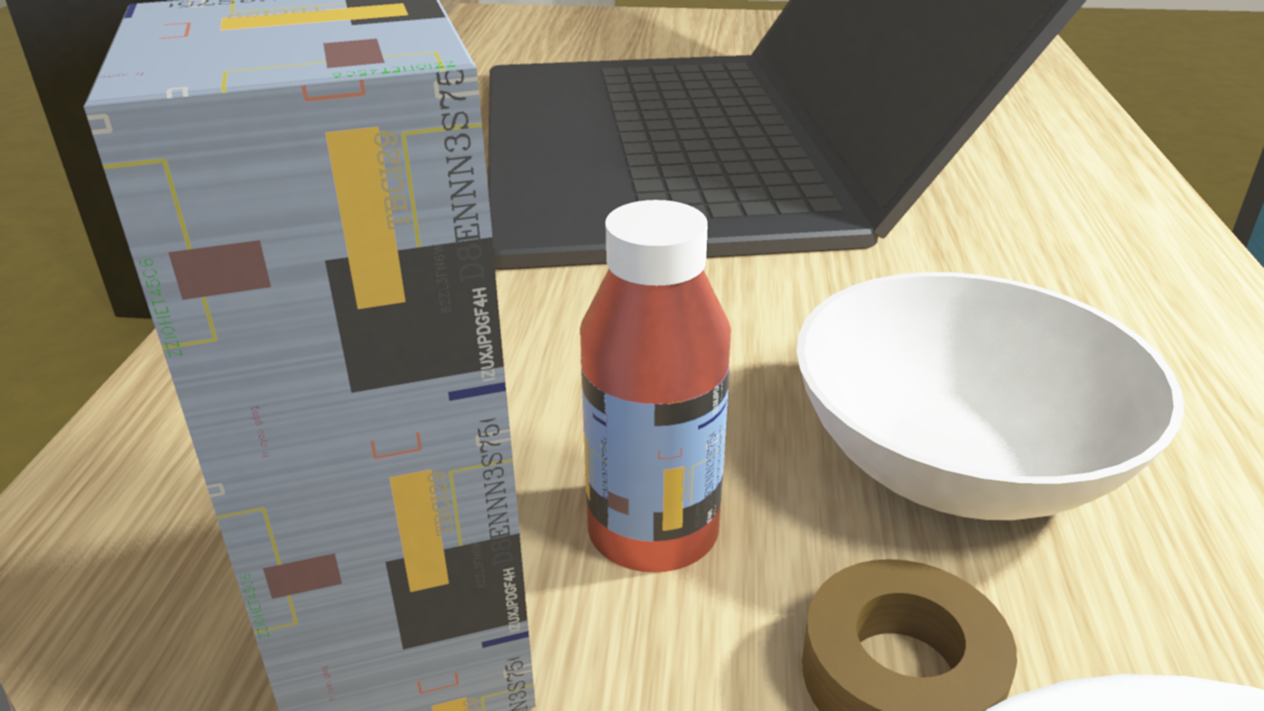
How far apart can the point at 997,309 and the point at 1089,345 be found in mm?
39

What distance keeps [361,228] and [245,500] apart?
73 millimetres

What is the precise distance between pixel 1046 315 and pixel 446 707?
282 mm

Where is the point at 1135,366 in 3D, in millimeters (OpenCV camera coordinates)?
(191, 4, 377)

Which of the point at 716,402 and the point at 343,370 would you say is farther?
the point at 716,402

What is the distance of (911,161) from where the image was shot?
528mm

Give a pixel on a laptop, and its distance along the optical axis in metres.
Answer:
[757, 128], 0.652 metres

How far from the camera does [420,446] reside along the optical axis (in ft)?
0.76

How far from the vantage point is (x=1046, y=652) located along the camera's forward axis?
0.31m

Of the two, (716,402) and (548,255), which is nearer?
(716,402)

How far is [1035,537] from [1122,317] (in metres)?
0.18

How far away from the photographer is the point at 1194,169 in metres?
2.87

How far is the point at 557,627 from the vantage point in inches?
12.70

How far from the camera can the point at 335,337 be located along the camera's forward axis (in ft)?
0.69

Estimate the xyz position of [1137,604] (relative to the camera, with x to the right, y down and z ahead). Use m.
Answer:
(0.168, 0.083, 0.329)

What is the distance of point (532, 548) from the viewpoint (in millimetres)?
352

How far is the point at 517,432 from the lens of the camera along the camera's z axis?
1.336 feet

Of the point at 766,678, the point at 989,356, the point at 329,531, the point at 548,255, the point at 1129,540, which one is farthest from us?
the point at 548,255
